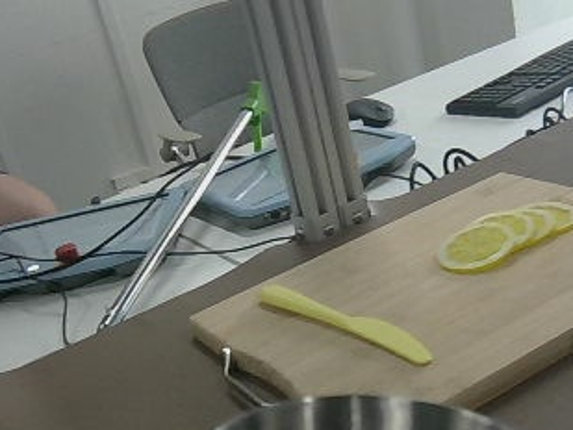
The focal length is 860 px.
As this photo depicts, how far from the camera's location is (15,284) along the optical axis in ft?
3.510

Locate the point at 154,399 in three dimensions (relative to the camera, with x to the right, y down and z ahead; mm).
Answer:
(-90, 125, 578)

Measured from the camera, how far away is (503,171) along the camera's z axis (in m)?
0.839

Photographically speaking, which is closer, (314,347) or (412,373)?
(412,373)

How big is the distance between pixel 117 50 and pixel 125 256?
174.4 centimetres

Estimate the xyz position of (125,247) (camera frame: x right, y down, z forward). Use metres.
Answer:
(-0.202, 0.041, 1.084)

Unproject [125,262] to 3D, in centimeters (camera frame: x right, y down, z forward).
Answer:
(-19.8, 5.8, 106.0)

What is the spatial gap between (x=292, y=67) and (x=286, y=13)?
4.2cm

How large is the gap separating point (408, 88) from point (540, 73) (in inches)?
10.71

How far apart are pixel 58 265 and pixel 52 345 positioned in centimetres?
16.2

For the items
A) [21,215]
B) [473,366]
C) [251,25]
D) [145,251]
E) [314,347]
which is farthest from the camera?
[21,215]

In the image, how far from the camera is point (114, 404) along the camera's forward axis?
585 mm

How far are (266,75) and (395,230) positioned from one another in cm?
16.6

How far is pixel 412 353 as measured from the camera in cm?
52.6

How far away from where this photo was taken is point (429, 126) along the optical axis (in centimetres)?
139.6

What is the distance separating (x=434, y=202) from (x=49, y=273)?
1.744 ft

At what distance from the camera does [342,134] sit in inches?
29.71

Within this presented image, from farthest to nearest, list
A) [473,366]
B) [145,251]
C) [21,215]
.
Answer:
[21,215] → [145,251] → [473,366]

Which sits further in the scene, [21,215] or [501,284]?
[21,215]

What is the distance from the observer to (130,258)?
3.475ft

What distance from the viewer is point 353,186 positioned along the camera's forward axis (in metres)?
0.770

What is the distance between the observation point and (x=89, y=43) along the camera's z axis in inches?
103.91

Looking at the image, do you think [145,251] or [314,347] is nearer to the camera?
[314,347]
